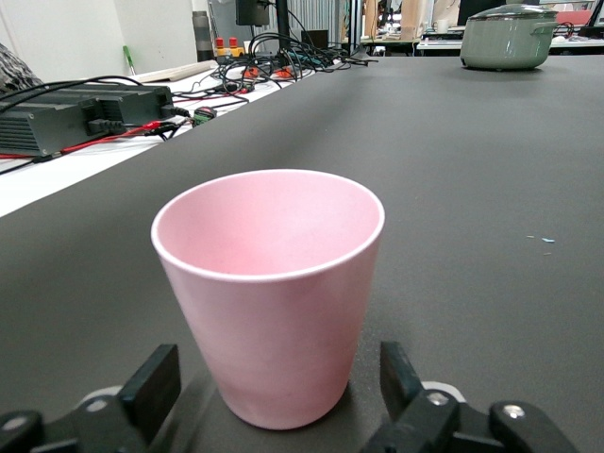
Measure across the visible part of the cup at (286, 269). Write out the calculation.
True size ≈ 9.6 cm
Opposite edges: (244, 173), (341, 394)
Apparent size = √((341 - 244)² + (394 - 173)²) = 241 px
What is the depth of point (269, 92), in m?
0.884
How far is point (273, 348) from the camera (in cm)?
10.5
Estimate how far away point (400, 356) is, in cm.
13.5
